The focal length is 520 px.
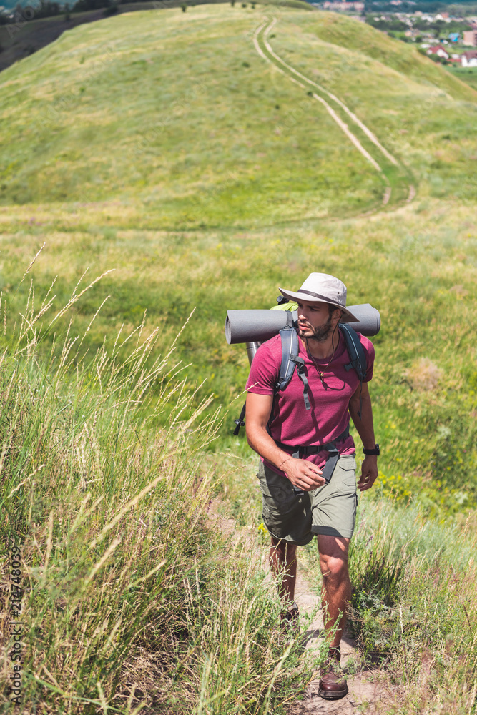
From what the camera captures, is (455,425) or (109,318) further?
(109,318)

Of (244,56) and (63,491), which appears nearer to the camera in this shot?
(63,491)

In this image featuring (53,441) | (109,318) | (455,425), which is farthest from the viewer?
(109,318)

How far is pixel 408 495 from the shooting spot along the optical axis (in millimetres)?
5535

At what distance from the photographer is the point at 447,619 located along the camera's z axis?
9.53 feet

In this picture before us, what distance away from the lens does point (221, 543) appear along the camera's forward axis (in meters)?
2.84

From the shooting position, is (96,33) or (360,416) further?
(96,33)

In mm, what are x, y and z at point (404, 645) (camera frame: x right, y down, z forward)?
(914, 1586, 2865)

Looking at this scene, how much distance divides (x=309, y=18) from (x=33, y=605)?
90204 mm

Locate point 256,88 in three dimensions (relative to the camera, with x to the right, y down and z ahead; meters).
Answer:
(1.73, -26.12, 50.44)

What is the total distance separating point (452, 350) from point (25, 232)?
1756 cm

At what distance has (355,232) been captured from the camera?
63.8 ft

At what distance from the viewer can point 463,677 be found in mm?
2389

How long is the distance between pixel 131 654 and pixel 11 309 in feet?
25.0

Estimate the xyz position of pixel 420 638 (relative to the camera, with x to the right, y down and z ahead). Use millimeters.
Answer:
(1020, 1580, 2920)

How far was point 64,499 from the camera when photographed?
7.06 ft

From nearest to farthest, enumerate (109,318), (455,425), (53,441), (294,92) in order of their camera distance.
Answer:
(53,441), (455,425), (109,318), (294,92)

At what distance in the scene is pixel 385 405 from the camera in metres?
7.52

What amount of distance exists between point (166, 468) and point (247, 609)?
2.88 ft

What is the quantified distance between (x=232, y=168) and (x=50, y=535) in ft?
128

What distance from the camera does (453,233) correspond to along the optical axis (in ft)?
60.6

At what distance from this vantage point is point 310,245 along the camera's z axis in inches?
649

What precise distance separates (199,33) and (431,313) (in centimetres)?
6938
